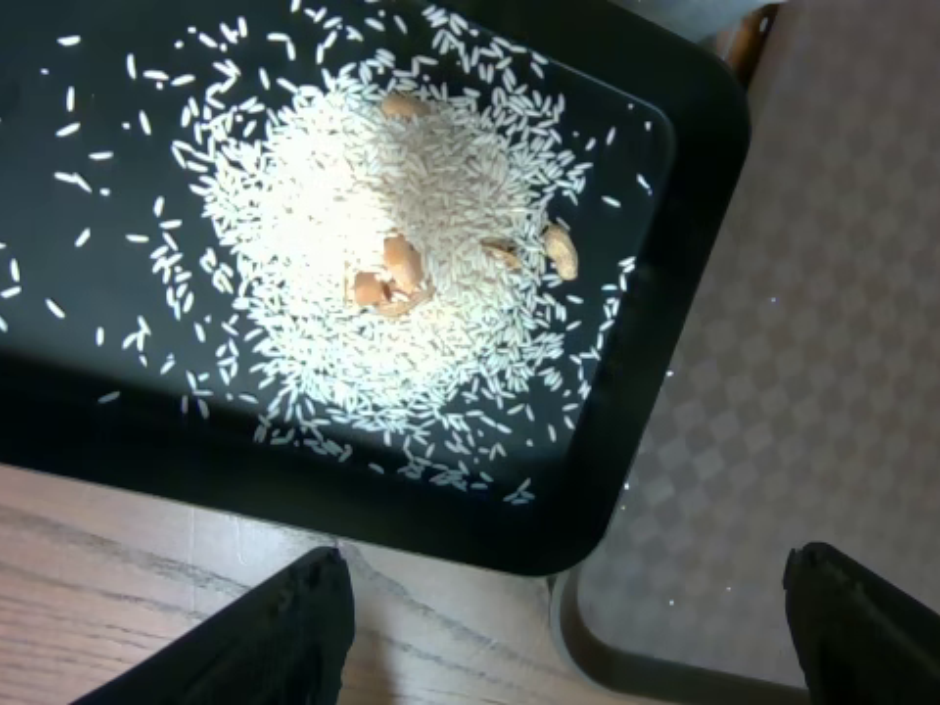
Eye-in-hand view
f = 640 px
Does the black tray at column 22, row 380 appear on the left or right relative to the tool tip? left
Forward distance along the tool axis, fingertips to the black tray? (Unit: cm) 11.4
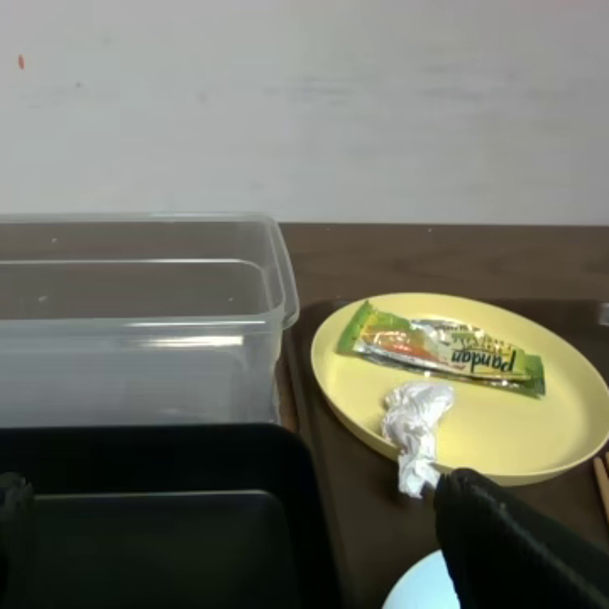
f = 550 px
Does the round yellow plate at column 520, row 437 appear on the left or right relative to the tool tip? right
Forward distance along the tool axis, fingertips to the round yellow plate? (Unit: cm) 19.1
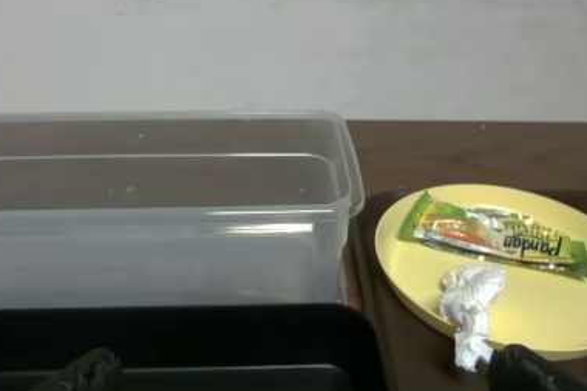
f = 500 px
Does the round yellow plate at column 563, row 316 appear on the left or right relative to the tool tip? right
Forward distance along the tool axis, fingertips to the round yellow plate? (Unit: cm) 19.1
